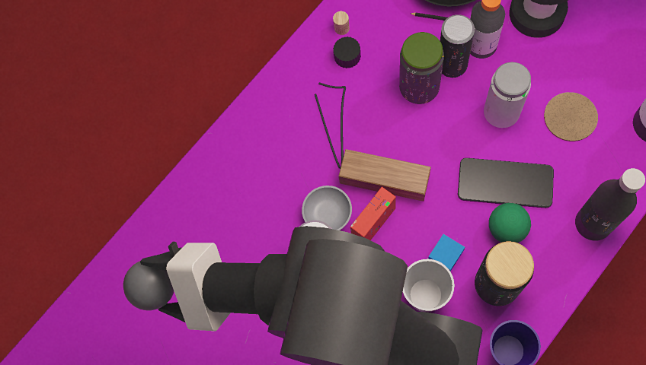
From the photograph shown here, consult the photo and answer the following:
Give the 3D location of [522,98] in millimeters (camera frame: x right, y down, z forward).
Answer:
(313, -132, 1272)

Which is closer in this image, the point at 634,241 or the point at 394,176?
the point at 394,176

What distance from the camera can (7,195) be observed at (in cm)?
215.7

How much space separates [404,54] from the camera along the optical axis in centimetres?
128.7

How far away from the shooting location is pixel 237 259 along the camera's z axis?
135.2cm

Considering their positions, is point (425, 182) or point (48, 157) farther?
point (48, 157)

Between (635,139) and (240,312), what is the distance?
783 mm

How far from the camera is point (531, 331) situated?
1207 millimetres

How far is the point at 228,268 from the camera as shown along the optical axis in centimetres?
93.9

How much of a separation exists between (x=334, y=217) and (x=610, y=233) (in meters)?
0.449

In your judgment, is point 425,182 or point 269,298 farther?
point 425,182

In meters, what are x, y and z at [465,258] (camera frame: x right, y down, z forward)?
(0.232, 0.125, 1.321)

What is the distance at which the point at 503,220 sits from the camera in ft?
4.167

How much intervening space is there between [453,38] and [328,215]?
13.96 inches

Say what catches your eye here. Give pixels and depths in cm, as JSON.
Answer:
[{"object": "block", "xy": [446, 252], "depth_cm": 130.2}, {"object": "phone", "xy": [506, 182], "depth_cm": 134.6}, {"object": "bowl", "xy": [327, 207], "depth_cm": 136.3}, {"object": "ball", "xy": [147, 287], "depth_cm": 97.9}]

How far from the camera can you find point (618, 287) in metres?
1.953

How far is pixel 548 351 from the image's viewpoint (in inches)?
75.59

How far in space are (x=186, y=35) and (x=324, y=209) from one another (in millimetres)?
1081
